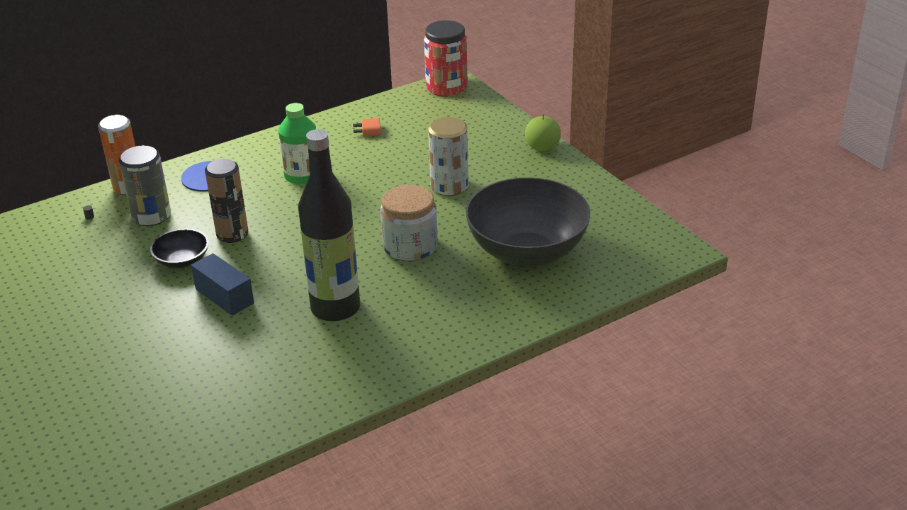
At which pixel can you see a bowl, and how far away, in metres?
[179,248], 1.945 metres

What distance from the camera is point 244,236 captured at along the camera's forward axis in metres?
1.96

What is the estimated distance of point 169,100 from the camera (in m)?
2.49

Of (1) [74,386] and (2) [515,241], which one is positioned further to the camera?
(2) [515,241]

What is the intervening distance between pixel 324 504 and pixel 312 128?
93.5 cm

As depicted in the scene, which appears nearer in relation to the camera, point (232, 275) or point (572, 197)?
point (232, 275)

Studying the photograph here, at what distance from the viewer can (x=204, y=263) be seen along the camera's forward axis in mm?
1838

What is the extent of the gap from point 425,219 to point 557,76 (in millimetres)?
2379

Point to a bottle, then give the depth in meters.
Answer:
[295, 144], 2.050 meters

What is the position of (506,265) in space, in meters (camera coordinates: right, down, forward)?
(0.083, 0.017, 1.892)

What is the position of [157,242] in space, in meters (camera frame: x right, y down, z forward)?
(-0.476, -0.020, 1.928)

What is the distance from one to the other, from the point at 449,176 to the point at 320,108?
0.76 metres

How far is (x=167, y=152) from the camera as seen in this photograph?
100.28 inches

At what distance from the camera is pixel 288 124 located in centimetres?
204.6

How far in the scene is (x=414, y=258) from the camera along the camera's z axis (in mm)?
1900

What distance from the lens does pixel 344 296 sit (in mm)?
1771

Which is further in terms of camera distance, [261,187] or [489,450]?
[489,450]

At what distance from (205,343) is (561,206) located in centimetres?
61.0

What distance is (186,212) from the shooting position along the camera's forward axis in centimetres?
203.6
